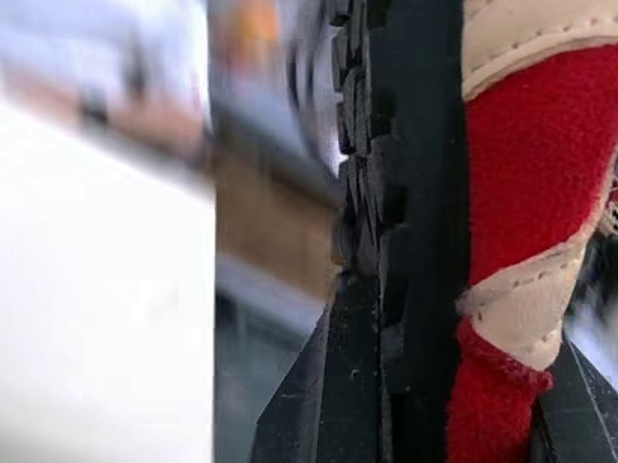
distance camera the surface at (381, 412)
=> ~6.0 centimetres.
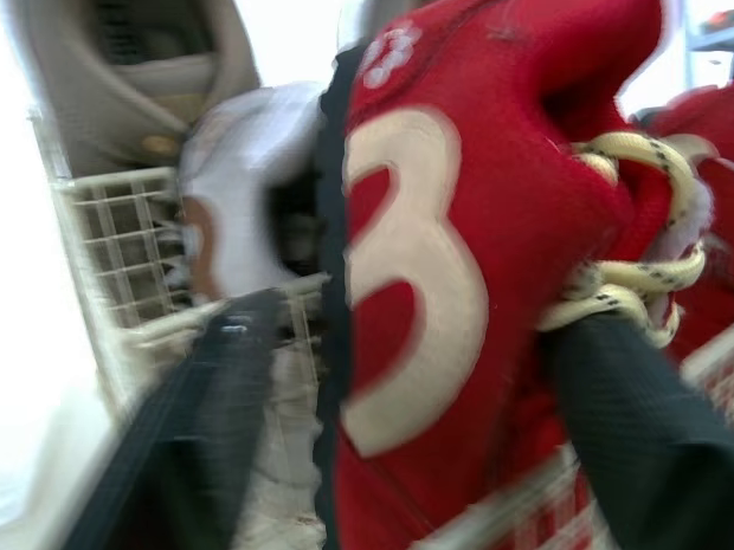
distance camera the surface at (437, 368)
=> ~7.7 centimetres.
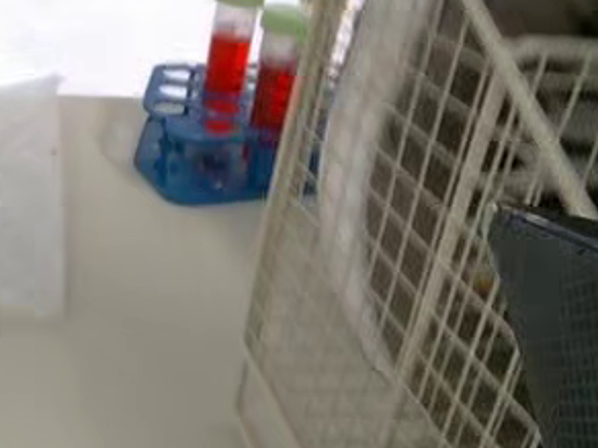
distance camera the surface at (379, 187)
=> ~22.5 centimetres.
